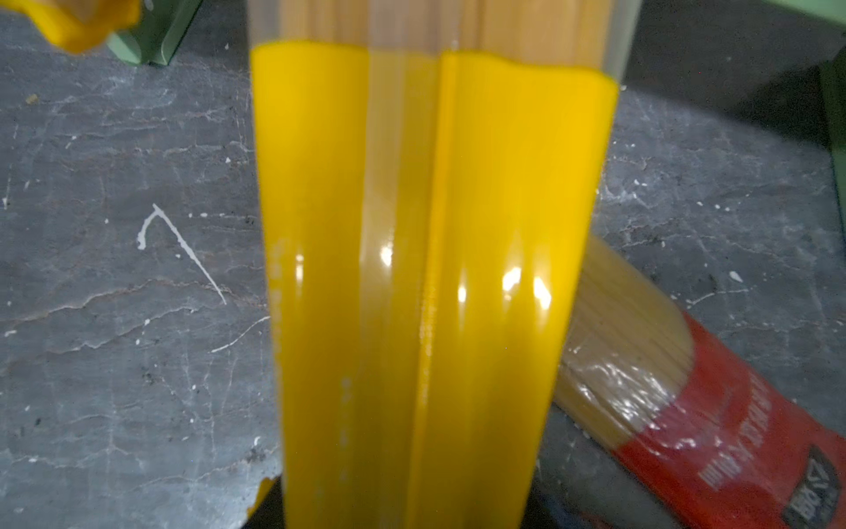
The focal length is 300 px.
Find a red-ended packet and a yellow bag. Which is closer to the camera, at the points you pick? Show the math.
Red-ended packet: at (732, 454), depth ≈ 14.1 cm
Yellow bag: at (75, 23), depth ≈ 4.5 cm
Depths: 4.5 < 14.1
Closer: yellow bag
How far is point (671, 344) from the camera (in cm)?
15.1
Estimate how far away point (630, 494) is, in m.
0.161
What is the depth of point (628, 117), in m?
0.219
